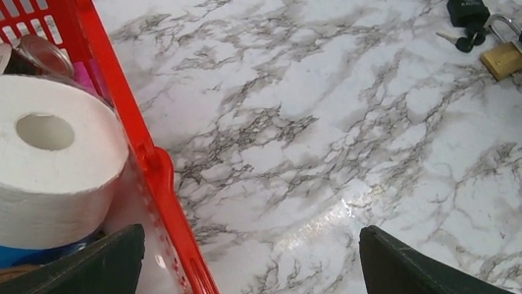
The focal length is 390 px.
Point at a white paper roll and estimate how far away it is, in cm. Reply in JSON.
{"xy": [40, 150], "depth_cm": 24.1}
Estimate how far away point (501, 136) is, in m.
0.579
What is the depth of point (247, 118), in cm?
54.1
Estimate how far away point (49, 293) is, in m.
0.087
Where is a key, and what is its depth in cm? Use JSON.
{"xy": [463, 44], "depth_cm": 62.5}
